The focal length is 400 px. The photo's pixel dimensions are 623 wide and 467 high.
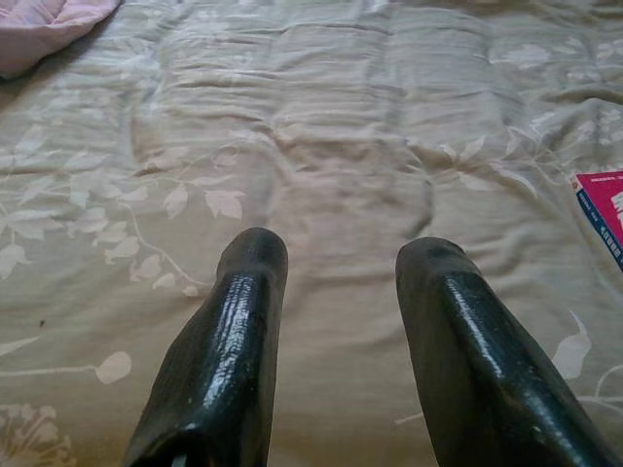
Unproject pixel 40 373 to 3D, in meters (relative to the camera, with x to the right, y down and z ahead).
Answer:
(-0.179, 0.091, 0.255)

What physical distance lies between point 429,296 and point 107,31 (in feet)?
1.872

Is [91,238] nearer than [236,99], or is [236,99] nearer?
[91,238]

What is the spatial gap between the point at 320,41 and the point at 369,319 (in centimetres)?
38.5

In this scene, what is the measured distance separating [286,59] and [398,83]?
14.0 centimetres

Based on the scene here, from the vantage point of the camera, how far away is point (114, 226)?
1.060 ft

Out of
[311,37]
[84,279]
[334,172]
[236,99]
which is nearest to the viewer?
[84,279]

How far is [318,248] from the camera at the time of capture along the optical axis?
31.8 centimetres

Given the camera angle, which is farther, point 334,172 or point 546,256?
point 334,172

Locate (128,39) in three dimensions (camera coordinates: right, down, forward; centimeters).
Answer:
(-23.2, -24.5, 48.8)

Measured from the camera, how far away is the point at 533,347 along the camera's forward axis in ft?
0.205

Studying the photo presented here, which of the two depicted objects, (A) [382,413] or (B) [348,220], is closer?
(A) [382,413]

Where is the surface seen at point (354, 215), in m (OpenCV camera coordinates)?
(0.036, -0.016, 0.340)

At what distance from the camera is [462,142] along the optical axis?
39.9 centimetres

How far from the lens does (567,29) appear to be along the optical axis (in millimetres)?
551

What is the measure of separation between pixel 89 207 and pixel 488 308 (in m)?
0.348

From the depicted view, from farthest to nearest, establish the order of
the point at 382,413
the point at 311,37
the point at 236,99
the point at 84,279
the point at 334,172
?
the point at 311,37, the point at 236,99, the point at 334,172, the point at 84,279, the point at 382,413

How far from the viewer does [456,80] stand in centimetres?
47.2

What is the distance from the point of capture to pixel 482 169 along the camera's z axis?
0.376 meters

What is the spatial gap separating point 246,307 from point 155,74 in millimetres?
466

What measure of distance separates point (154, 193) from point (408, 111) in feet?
0.913

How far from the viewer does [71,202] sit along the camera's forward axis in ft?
1.099

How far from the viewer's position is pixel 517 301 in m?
0.297
